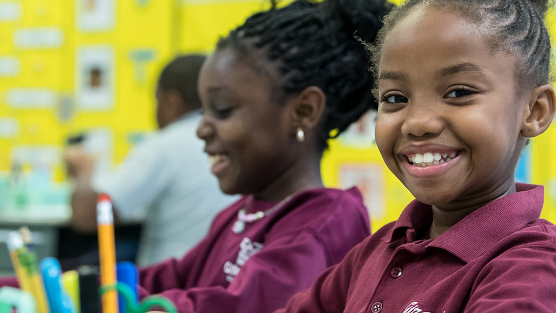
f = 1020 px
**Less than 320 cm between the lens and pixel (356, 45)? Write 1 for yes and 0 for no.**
1

